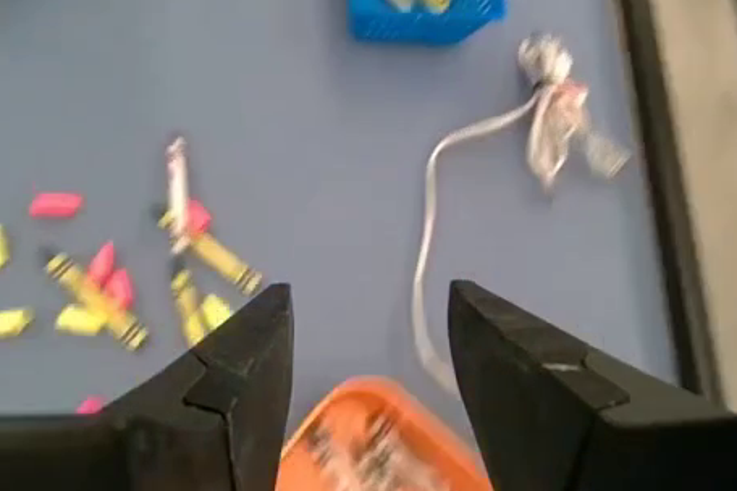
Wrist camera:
**How far is the orange tray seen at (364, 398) in front of your fingers, counting only the direction they point? Tell me briefly.**
7.1 in from the fingertips.

**how far is the yellow crayon seen at (63, 268) off the gripper centerline, left or right? Tell me briefly.**
It comes to 6.8 in to the left.

**Give me the range from the camera to the yellow crayon seen at (63, 268). Tell me briefly.**
13.1 in from the camera.

**From the hand camera, give the orange tray's vertical offset from the gripper centerline. Tell me briefly.**
It's 6.5 in down.

